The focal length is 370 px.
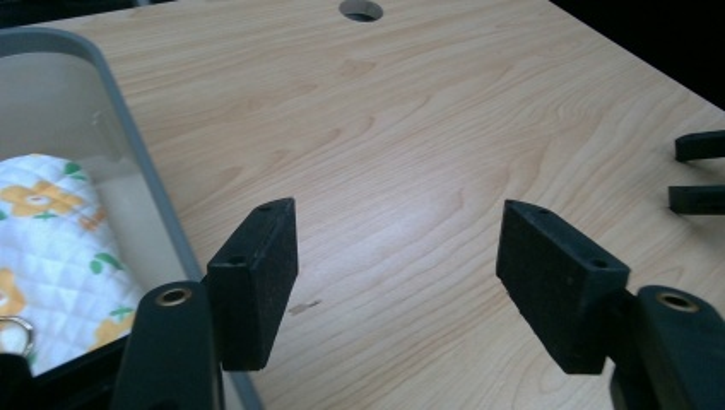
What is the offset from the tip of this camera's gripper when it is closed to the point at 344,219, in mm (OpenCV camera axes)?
(-22, 2, 139)

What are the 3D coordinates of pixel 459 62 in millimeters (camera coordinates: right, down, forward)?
(98, -145, 376)

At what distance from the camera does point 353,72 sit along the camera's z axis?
1.130 feet

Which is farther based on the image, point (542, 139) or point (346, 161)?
point (542, 139)

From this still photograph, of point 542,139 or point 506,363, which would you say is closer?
point 506,363

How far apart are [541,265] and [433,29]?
38.6 centimetres

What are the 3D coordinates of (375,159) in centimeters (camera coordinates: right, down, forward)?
(1.0, -3.5, 28.6)

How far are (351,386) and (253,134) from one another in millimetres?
193

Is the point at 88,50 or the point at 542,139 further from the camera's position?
the point at 542,139

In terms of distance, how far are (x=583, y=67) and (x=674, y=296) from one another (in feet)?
1.385

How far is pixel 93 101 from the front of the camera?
0.216 metres

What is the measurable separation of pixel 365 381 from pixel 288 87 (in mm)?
241

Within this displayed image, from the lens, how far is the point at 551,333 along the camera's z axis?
0.077 meters

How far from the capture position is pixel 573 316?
7.0 centimetres

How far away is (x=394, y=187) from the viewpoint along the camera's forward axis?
27.3 centimetres

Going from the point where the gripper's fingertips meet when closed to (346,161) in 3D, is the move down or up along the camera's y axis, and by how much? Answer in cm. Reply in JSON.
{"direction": "up", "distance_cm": 4.1}

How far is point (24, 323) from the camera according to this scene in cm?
16.7

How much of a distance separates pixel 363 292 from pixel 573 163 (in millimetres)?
217

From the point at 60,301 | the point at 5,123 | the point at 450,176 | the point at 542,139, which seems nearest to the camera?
the point at 60,301

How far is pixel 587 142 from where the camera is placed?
330 millimetres

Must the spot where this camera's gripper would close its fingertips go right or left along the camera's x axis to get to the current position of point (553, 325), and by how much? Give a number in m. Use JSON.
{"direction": "right", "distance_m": 0.030}

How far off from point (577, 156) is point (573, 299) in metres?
0.293

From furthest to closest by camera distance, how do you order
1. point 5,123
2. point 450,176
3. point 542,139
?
point 542,139
point 450,176
point 5,123

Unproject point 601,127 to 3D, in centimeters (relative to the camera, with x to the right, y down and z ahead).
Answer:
(22.3, -7.3, 34.5)

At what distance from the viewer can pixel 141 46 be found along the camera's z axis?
328 mm

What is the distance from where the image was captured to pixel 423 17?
0.416 meters

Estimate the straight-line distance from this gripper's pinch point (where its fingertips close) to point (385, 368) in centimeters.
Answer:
12.0
